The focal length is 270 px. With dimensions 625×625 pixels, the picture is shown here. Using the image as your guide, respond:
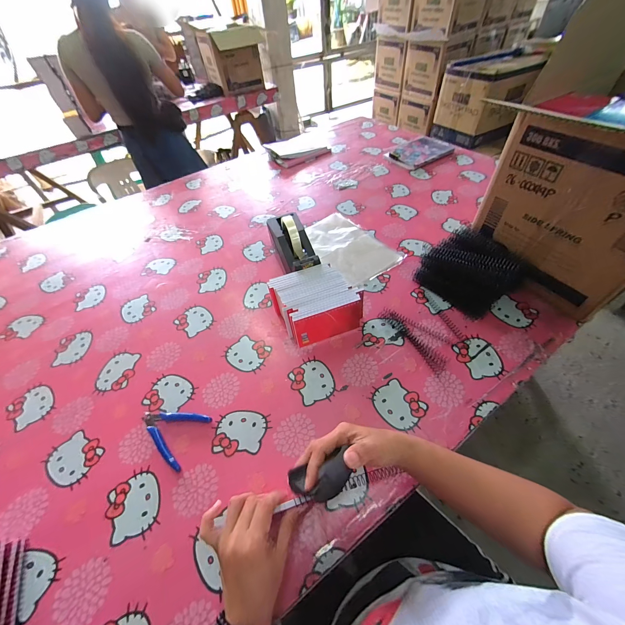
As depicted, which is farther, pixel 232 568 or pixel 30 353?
pixel 30 353

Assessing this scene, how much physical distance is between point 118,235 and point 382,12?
92.03 inches

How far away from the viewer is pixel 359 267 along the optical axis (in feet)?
2.215

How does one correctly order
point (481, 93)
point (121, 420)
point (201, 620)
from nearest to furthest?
point (201, 620) → point (121, 420) → point (481, 93)

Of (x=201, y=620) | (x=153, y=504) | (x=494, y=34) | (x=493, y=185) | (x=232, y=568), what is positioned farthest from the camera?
(x=494, y=34)

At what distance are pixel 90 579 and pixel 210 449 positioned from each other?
195 millimetres

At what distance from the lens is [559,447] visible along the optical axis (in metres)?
1.149

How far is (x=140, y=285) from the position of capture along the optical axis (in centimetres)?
69.4

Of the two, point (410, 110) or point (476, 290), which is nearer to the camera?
point (476, 290)

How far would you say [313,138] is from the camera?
4.032 feet

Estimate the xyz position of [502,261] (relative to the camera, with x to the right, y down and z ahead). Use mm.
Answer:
(373, -101, 535)

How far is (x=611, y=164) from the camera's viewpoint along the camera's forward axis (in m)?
0.415

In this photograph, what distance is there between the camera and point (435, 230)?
2.391ft

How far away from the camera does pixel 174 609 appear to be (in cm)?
33.1

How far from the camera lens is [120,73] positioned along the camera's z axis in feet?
4.030

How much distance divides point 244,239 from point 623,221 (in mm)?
757

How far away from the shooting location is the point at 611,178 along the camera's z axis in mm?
396

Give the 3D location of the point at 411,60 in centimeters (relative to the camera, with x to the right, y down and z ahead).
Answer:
(66.8, -170.1, 184.0)

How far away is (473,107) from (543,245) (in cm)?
158.1

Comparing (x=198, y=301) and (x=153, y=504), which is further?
(x=198, y=301)

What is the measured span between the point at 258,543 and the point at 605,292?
2.162 feet

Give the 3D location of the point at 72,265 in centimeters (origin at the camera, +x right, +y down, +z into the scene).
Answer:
(-67.7, -13.3, 77.1)

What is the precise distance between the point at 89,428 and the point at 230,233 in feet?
1.837
